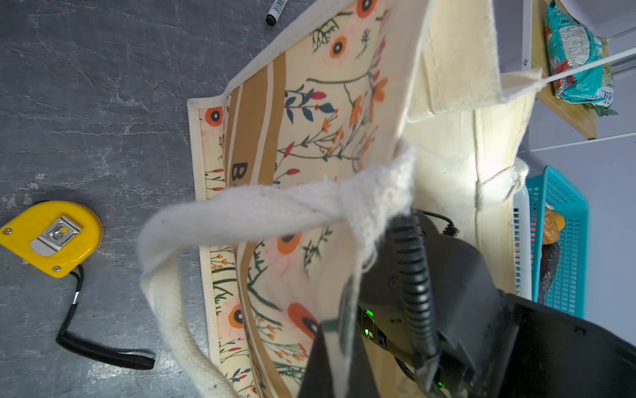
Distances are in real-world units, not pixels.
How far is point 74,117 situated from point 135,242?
0.423 feet

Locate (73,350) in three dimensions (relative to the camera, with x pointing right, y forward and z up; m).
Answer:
(-0.231, 0.253, -0.134)

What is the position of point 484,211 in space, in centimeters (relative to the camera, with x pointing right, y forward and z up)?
(14.5, 20.9, -1.0)

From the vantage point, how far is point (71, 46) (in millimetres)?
262

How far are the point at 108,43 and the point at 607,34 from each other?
0.892m

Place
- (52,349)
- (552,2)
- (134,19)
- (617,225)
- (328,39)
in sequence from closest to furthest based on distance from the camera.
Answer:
1. (328,39)
2. (52,349)
3. (134,19)
4. (552,2)
5. (617,225)

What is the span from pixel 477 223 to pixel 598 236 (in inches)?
26.24

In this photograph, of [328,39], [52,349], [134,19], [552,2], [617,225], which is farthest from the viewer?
[617,225]

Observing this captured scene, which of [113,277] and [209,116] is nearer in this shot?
[113,277]

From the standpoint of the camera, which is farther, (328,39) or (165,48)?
(165,48)

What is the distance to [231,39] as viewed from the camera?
0.329 metres

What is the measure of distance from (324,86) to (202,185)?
240mm

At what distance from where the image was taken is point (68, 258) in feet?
0.784

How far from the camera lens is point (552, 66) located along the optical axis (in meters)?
0.382

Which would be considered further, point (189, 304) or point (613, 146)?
point (613, 146)

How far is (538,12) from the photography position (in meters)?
0.381

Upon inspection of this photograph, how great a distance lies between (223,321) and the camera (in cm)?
31.0

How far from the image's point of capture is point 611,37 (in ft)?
1.628

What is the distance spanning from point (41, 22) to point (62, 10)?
22 mm

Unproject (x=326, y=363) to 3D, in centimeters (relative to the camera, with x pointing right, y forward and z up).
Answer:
(0.2, 6.8, -4.1)

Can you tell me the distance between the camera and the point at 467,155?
0.190 metres

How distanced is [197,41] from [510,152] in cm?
35.5

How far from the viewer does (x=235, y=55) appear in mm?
331
